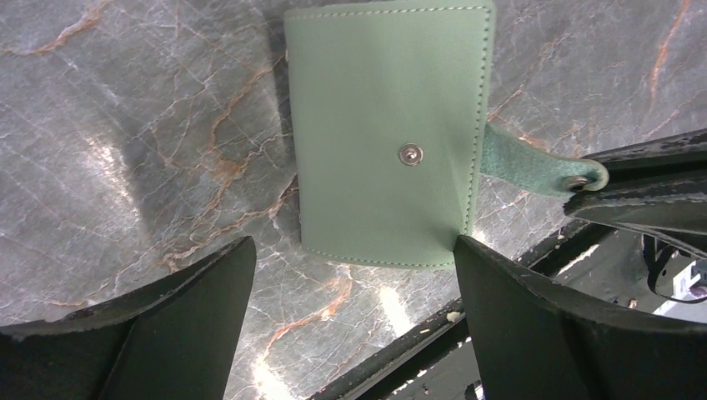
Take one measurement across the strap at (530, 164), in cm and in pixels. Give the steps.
Physical size: about 3.9 cm
Opposite edges: (483, 148), (599, 189)
Size in the image = sqrt((599 - 483)^2 + (189 - 148)^2) = 123 px
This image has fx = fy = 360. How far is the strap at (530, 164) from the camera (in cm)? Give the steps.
Distance = focal length * physical size / size in the image = 360 * 3.9 / 123 = 11.4 cm
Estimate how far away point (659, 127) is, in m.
0.27
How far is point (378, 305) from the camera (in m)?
0.21
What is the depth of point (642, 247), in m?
0.30
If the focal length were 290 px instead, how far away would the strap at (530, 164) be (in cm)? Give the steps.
Distance = focal length * physical size / size in the image = 290 * 3.9 / 123 = 9.2 cm
